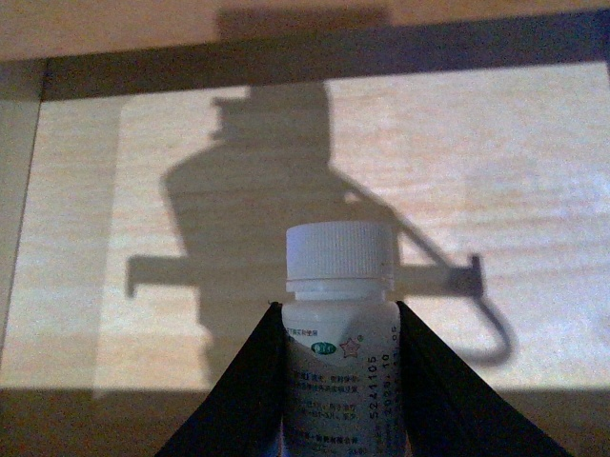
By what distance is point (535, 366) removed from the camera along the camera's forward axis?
169 mm

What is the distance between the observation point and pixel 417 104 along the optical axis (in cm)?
20.4

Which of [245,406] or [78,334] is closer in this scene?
[245,406]

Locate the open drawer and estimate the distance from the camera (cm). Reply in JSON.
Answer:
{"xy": [496, 190], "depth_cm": 18.9}

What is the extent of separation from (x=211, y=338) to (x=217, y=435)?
13.6 centimetres

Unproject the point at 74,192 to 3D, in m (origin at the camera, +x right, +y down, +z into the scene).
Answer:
(-0.132, -0.023, 0.216)

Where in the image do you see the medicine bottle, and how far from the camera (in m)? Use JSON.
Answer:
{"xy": [340, 251], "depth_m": 0.081}

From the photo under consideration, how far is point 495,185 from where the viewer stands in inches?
7.46

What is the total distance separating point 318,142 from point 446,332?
116mm

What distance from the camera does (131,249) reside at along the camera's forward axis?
0.205m

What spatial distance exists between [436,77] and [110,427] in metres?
0.248

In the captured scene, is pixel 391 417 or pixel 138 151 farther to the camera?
pixel 138 151

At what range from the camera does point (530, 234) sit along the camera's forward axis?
0.182m

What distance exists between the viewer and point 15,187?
0.214 metres

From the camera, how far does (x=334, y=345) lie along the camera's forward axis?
0.076 meters

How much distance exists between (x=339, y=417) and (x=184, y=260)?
0.146m

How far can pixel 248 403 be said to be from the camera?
2.58 inches

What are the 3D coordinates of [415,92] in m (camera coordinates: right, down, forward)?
(0.060, -0.076, 0.206)

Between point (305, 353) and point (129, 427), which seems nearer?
point (305, 353)
